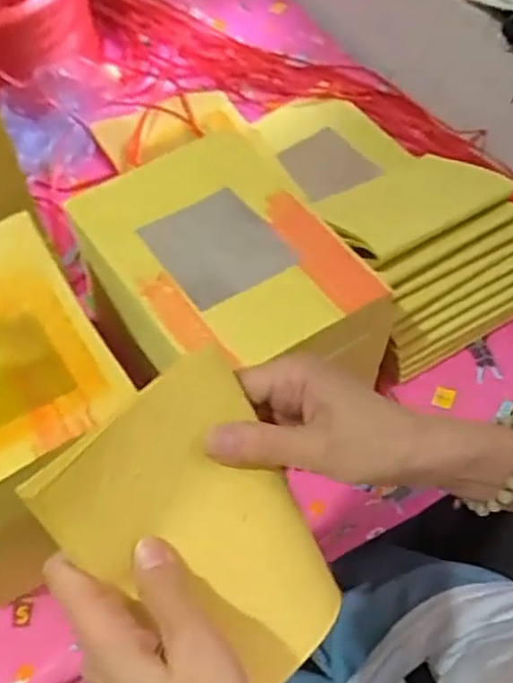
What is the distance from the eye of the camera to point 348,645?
0.652 metres

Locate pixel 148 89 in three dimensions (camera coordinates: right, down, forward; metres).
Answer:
(-0.125, -0.294, 0.882)

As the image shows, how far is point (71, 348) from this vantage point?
0.502 meters

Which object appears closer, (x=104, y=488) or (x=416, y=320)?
(x=104, y=488)

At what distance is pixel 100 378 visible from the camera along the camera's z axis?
0.473 metres

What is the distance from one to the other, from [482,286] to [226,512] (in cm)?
36.8

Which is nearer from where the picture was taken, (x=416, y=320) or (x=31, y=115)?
(x=416, y=320)

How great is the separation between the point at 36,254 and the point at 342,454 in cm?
30.7

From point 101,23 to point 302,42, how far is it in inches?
9.87

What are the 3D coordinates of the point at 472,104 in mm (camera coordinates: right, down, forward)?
(227, -245, 753)

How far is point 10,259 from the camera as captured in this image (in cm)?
53.9

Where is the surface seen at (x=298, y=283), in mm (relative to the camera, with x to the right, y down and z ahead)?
(31, -41, 519)

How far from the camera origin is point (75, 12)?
855 mm

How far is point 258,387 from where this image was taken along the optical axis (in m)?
0.361

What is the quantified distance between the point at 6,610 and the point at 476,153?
630mm

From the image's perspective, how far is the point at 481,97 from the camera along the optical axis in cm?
74.0

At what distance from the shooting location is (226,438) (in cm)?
33.6

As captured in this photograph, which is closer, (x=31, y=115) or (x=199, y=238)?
(x=199, y=238)

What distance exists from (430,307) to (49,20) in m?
0.521

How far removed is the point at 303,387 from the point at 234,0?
0.790 m

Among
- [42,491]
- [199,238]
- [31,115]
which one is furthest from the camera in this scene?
[31,115]

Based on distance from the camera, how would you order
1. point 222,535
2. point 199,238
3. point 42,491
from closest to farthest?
point 42,491
point 222,535
point 199,238

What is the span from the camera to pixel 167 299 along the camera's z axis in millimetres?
516
